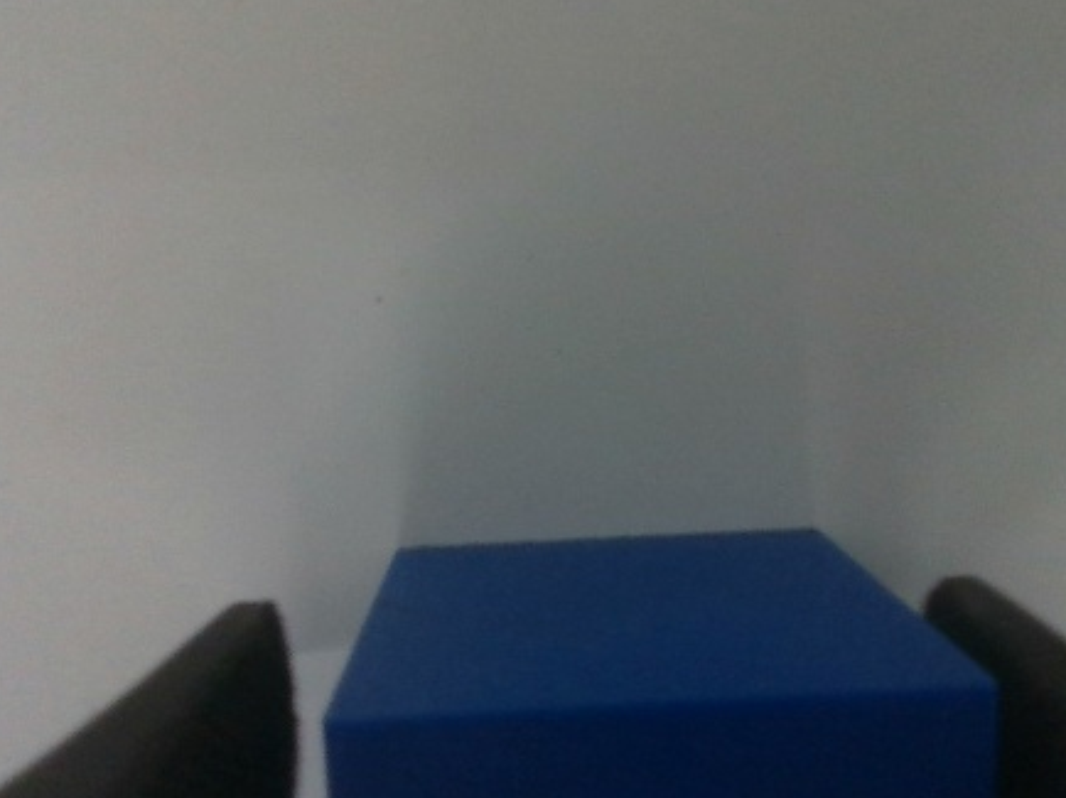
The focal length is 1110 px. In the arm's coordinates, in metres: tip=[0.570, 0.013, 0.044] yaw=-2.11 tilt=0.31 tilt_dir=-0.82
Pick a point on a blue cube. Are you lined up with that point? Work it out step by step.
Blue cube: at (666, 686)
Spot straight below the gripper: (613, 685)
Gap right in the image ≈ 0.002 m
Gap up in the image ≈ 0.007 m
Image right, in the arm's axes = (cos(yaw), sin(yaw)) = (cos(-2.11), sin(-2.11)) = (-0.513, -0.858)
Image up, in the arm's axes = (-sin(yaw), cos(yaw)) = (0.858, -0.513)
Move = gap right × image right + gap up × image up = 0.002 × (-0.513, -0.858) + 0.007 × (0.858, -0.513) = (0.005, -0.005) m
Target = tip + move = (0.570, 0.013) + (0.005, -0.005) = (0.575, 0.008) m
Length of the move = √(0.005² + (-0.005)²) = 0.007 m
Lined up (within 0.02 m)? 0.007 < 0.02, so yes
